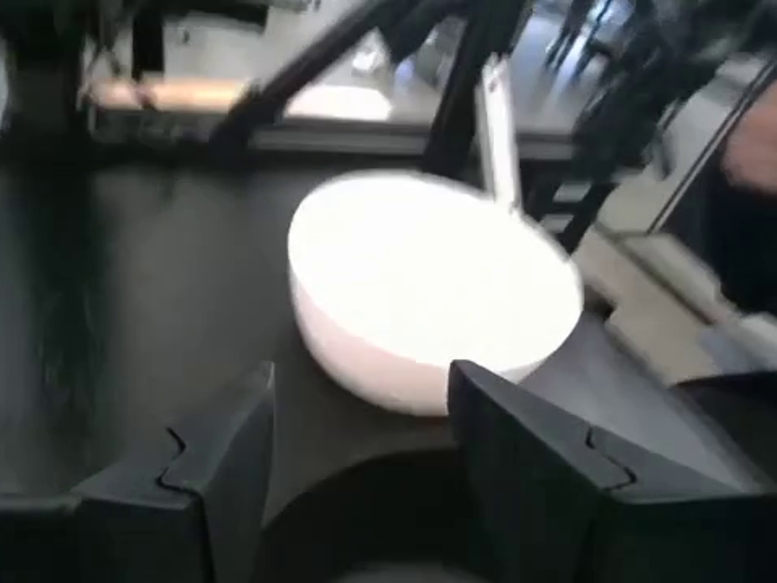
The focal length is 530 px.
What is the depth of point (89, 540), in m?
0.036
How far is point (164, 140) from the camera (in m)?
0.446
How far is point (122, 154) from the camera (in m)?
0.437
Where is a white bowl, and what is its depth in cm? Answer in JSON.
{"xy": [433, 300], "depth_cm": 34.9}
